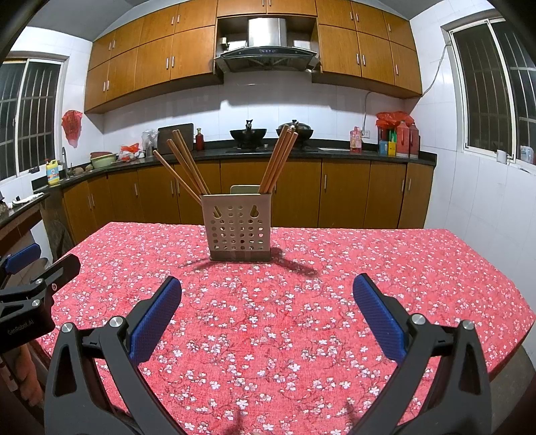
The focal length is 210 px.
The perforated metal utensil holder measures 12.8 cm across.
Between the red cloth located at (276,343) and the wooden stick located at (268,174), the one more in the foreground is the red cloth.
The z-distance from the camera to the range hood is 126.2 cm.
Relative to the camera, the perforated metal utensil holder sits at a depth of 40.1 cm.
